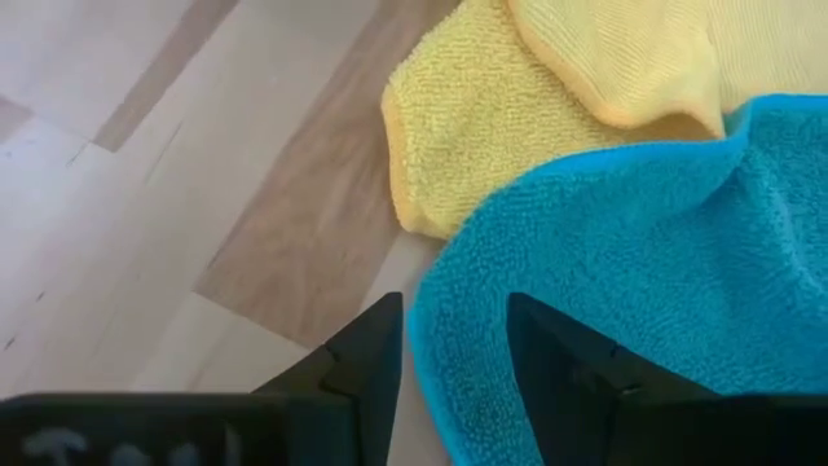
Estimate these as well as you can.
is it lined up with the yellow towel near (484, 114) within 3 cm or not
No
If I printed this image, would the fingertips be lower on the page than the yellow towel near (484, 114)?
Yes.
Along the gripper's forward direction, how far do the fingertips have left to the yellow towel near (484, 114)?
5.2 cm along the approach axis.
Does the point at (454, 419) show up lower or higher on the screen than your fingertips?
The point at (454, 419) is lower in the photo.
